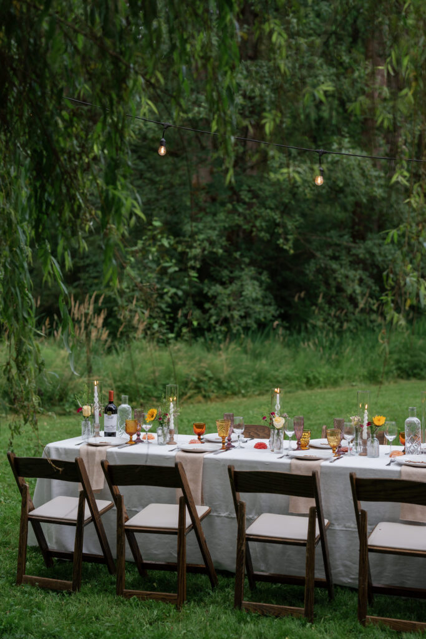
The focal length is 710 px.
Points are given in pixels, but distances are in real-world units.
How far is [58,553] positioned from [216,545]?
1.03 meters

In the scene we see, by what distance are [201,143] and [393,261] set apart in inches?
541

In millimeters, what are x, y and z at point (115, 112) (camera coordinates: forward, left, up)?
(2234, 305, 649)

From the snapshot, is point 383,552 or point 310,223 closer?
point 383,552

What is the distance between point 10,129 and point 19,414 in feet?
4.47

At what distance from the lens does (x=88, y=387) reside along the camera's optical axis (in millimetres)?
5324

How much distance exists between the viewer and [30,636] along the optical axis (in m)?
3.79

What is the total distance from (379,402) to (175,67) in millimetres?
9691

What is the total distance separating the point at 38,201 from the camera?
2.42 meters

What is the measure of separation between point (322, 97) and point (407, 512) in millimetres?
2370

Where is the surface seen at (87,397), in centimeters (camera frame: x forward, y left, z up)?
(533, 94, -58)

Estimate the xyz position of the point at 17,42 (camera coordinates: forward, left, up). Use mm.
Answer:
(2207, 607, 857)

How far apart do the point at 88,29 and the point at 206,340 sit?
1330cm

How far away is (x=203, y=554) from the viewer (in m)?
4.24

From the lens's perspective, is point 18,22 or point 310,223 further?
point 310,223

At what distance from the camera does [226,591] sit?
169 inches

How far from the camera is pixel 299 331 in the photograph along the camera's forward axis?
719 inches

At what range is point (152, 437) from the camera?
529 cm

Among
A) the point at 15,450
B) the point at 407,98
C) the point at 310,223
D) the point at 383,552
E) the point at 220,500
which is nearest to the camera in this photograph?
the point at 407,98

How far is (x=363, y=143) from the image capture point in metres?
16.4

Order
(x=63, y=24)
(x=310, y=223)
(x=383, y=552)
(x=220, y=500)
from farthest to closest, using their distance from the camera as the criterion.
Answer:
(x=310, y=223) → (x=220, y=500) → (x=383, y=552) → (x=63, y=24)

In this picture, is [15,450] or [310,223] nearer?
[15,450]

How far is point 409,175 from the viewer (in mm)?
3100
